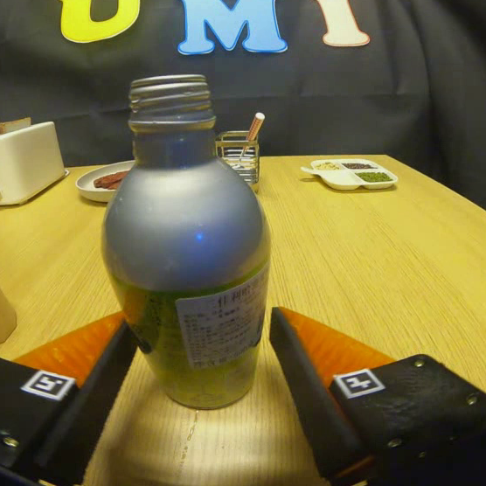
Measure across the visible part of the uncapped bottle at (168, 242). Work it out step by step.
Physical size: about 5.7 cm
Edge pixels: (102, 242), (268, 242)
Size in pixels = 268 - 102 = 166 px
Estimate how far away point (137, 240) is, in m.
0.09
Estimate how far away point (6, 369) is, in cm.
6.3
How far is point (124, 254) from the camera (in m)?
0.09
